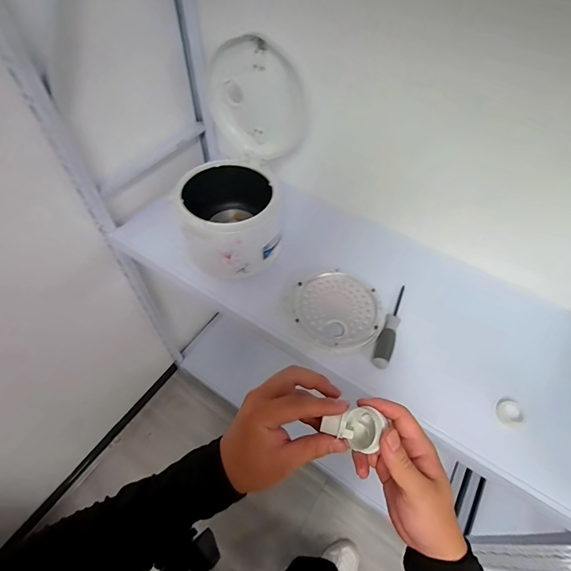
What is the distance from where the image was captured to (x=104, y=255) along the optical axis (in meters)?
0.959

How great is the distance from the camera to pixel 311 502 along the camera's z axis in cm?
139.3

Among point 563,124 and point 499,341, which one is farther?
point 499,341

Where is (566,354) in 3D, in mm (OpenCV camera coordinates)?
(601, 148, 756)

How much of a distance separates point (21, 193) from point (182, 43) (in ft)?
1.565

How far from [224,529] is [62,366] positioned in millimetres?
909

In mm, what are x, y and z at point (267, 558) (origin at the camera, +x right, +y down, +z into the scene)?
(-70, 1044, 1349)

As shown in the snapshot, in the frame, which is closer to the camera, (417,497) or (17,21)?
(417,497)

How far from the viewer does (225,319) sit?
162.8 centimetres

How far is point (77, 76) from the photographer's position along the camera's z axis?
66.8 centimetres

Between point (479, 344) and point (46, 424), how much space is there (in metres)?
1.336

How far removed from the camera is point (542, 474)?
0.654 m

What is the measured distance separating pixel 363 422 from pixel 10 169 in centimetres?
74.4

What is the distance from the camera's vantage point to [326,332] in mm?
702

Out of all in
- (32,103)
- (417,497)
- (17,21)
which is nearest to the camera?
(417,497)

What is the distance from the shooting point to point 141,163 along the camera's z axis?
88.9 cm

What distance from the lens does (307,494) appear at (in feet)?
4.627

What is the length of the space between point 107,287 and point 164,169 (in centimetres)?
38.4

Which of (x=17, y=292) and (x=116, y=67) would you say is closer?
(x=116, y=67)

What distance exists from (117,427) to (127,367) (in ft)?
1.178

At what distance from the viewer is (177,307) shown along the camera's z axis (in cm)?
135.5

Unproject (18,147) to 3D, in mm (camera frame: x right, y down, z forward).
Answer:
(-484, -251, 641)

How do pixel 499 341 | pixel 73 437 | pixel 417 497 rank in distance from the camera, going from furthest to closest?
pixel 73 437 → pixel 499 341 → pixel 417 497
